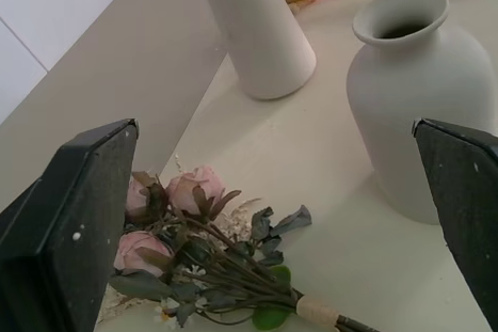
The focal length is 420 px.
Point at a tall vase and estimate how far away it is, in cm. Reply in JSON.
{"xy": [418, 67], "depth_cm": 20.0}
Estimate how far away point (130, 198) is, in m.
0.290
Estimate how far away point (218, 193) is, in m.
0.305
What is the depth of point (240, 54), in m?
0.390
